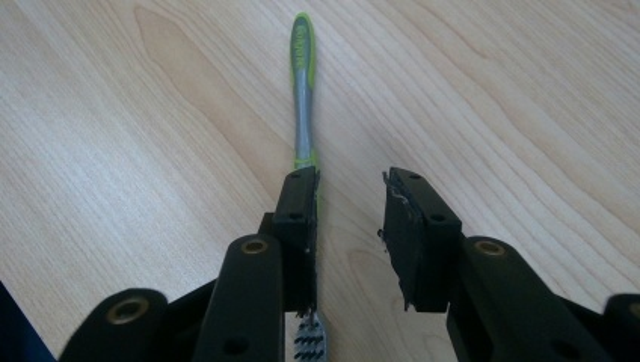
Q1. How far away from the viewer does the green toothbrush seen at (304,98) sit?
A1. 163 millimetres

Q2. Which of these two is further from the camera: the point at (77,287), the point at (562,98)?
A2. The point at (562,98)

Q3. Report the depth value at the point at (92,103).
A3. 166 millimetres

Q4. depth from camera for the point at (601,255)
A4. 164 millimetres

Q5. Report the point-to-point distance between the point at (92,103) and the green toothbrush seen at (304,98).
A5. 108 millimetres

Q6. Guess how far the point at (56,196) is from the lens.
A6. 155 millimetres

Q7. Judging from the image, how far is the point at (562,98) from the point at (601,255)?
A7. 86 millimetres

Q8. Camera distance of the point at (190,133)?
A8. 166 millimetres

